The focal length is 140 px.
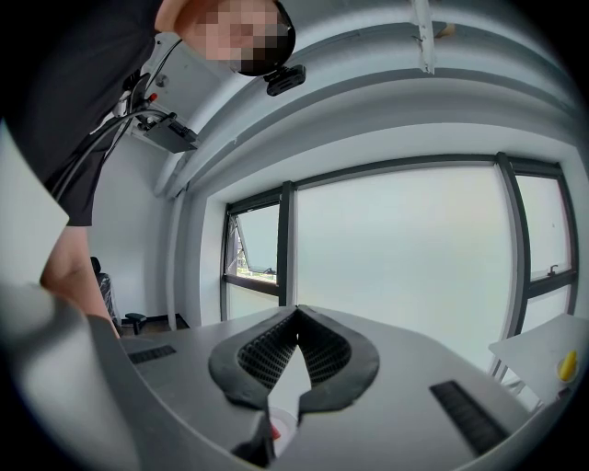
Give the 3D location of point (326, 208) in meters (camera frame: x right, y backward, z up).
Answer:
(0.208, -0.937, 0.183)

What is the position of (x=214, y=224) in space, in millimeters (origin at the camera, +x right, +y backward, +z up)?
(-877, -1378, 107)

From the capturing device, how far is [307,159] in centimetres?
76.3

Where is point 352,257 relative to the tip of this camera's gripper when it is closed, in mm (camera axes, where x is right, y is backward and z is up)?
(350, -708, -84)

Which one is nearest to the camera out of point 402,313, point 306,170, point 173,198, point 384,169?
point 402,313

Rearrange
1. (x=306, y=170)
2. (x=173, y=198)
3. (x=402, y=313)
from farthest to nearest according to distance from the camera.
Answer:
(x=173, y=198) > (x=306, y=170) > (x=402, y=313)

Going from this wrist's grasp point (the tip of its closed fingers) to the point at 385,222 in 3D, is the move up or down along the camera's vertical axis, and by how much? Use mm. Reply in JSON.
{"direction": "up", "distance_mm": 127}

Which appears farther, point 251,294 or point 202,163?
point 251,294

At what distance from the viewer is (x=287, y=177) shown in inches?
38.07

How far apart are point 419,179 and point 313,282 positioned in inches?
37.20

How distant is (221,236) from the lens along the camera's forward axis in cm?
143.7

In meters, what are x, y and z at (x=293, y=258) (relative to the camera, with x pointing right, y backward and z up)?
(-0.022, -1.009, -0.177)

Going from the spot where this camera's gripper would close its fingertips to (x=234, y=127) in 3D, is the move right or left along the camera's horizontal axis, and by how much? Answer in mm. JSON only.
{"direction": "left", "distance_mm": 371}

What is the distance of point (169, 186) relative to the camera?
4.811ft

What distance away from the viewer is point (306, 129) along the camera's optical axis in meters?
0.708

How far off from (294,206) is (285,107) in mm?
669

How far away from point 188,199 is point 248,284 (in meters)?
1.520

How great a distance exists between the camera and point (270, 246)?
50.40 inches

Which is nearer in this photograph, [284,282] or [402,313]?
[402,313]

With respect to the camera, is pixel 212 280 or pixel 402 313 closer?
pixel 402 313

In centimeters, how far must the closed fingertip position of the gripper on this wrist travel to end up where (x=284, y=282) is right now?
91.0

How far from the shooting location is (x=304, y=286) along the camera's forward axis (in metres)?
0.966

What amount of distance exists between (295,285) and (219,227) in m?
1.048

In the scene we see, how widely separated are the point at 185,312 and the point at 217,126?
2254mm

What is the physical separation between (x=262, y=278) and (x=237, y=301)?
0.403 metres

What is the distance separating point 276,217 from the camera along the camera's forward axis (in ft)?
4.006

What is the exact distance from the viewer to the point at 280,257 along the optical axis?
1012mm
